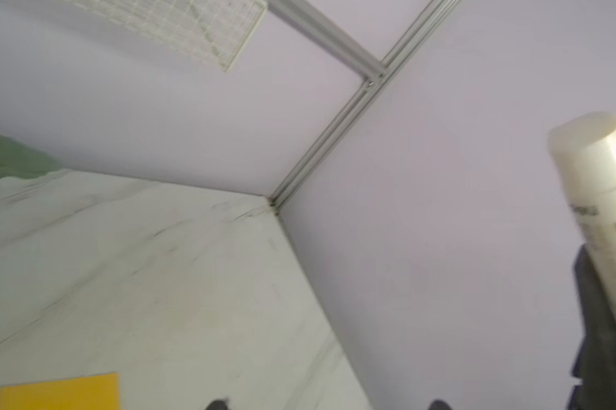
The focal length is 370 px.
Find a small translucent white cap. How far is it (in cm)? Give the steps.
Position in the image: (590, 145)
Opposite edges: (581, 116), (606, 190)
Size in the image = sqrt((606 - 581)^2 + (190 - 116)^2) = 78 px
Real size ≈ 2.6 cm
Distance from the camera = focal length * real size / size in the image = 370 * 2.6 / 78 = 12.3 cm
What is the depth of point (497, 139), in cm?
66.6
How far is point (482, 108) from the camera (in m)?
0.686
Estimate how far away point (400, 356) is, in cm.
75.4
